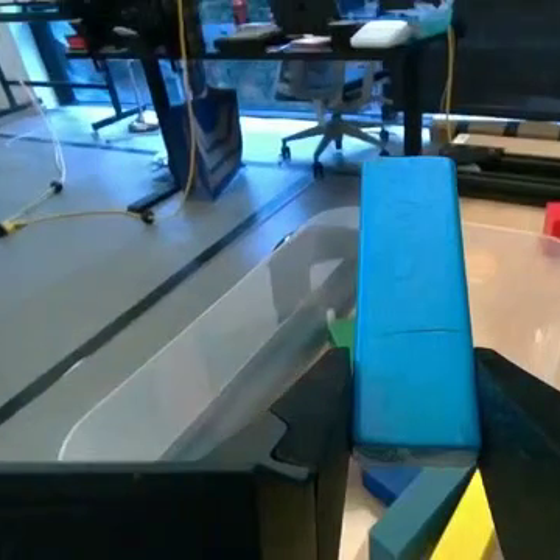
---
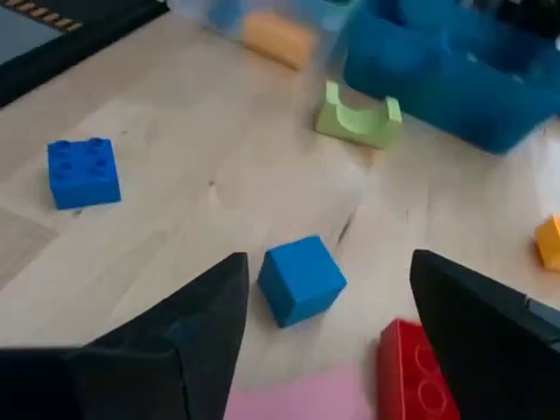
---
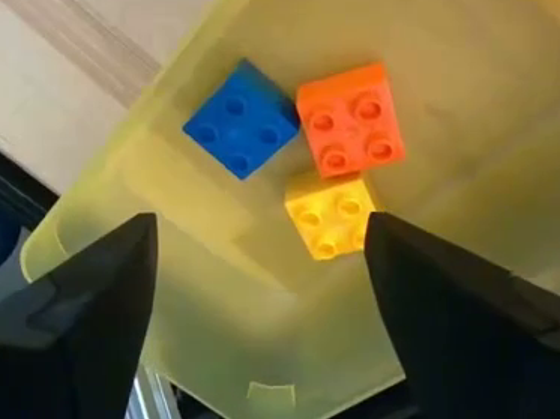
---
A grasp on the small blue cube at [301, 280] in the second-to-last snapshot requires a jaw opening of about 4 cm.
